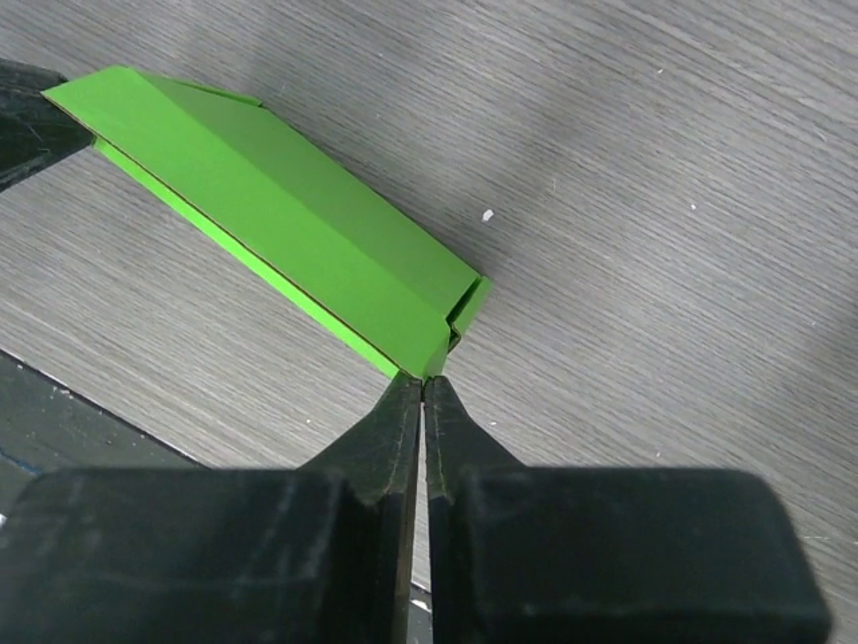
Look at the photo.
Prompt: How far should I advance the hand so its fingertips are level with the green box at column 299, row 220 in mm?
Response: 35

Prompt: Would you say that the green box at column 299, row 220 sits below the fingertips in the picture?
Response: No

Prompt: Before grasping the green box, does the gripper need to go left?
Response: Yes

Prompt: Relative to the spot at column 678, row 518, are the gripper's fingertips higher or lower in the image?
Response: Higher

